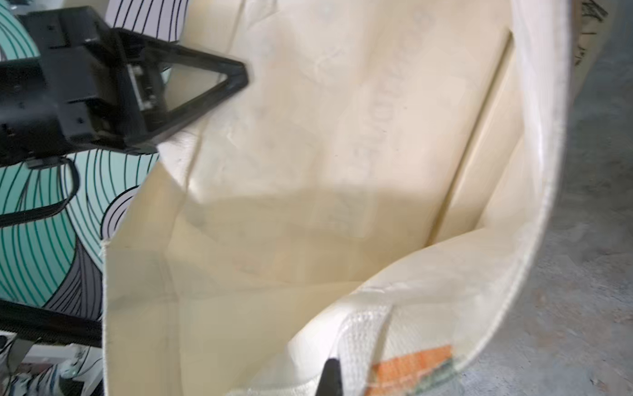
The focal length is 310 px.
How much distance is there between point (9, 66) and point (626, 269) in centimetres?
47.9

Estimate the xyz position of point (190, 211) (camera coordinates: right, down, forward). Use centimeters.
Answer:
(-9.9, 1.0, 25.6)

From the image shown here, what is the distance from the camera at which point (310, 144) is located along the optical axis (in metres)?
0.26

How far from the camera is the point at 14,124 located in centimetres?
19.0

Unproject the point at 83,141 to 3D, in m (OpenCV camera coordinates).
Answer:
(-0.126, -0.029, 0.181)

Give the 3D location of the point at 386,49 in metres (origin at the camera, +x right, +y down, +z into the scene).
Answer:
(0.054, -0.105, 0.228)

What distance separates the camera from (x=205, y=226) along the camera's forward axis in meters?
0.26

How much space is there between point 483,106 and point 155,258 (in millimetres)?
279

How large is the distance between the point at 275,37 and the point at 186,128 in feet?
0.30

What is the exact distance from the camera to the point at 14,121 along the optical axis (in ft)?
0.62

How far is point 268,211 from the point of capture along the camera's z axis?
26.6 centimetres

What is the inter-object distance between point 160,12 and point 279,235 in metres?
0.38

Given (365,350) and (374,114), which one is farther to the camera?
(374,114)

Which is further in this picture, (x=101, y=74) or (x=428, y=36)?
(x=428, y=36)

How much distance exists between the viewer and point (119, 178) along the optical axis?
1.752 feet

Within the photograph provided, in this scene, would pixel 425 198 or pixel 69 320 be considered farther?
pixel 69 320

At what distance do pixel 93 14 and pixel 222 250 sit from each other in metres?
0.17

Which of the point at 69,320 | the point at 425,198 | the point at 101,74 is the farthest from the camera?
the point at 69,320

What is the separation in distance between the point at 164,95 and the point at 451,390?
376 mm

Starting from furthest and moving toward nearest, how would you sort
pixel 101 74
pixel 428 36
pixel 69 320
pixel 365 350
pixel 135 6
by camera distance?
pixel 69 320 > pixel 135 6 > pixel 428 36 > pixel 101 74 > pixel 365 350

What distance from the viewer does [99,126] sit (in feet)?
0.61

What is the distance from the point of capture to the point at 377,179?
25.8 cm

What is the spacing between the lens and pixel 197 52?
221 mm
